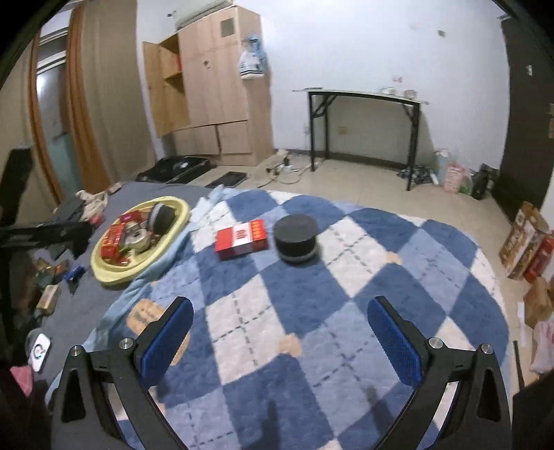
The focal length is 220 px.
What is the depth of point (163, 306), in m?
0.322
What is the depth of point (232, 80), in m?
1.476
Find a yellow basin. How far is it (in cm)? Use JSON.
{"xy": [110, 273], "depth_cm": 35.5}
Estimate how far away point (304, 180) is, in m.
1.671
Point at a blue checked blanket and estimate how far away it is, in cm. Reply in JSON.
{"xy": [311, 311], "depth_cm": 28.5}
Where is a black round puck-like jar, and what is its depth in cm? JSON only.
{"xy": [296, 238], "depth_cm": 33.5}
